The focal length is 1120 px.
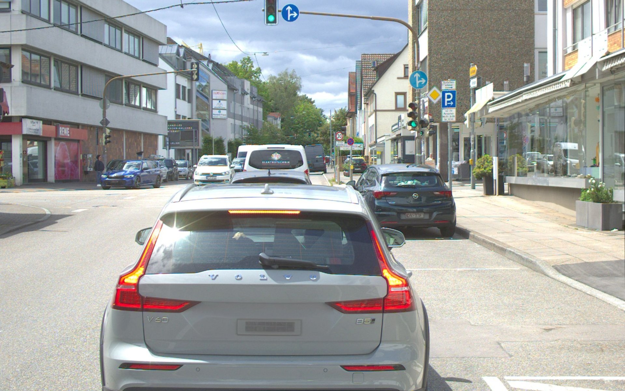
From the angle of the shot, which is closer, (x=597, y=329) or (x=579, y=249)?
(x=597, y=329)

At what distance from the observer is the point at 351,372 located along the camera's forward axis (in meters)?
5.61

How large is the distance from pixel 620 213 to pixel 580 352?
11838 mm

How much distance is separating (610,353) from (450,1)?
4467 cm

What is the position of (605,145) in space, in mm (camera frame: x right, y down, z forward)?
(7173, -1098, 27072)

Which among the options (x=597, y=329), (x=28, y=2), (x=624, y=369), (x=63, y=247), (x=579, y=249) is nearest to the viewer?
(x=624, y=369)

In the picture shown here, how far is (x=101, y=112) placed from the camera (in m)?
68.7

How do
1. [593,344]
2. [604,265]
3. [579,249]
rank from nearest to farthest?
[593,344] → [604,265] → [579,249]

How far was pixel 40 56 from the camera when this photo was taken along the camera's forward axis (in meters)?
59.7

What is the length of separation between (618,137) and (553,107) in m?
8.30

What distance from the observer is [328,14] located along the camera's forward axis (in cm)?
3610

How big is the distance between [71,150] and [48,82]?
556 centimetres

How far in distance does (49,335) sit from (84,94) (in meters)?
58.0

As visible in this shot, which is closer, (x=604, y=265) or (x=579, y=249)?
(x=604, y=265)

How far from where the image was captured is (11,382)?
8234 millimetres

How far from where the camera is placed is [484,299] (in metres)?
13.3

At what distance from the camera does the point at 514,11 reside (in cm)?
5296

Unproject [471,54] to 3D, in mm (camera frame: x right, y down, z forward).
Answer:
(7645, -6464, 52979)

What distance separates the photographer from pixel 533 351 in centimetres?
977

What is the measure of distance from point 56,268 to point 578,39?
23758 millimetres

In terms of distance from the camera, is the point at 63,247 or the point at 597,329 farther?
the point at 63,247

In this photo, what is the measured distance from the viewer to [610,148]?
901 inches

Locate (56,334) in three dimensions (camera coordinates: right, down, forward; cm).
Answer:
(-241, 134, 1057)
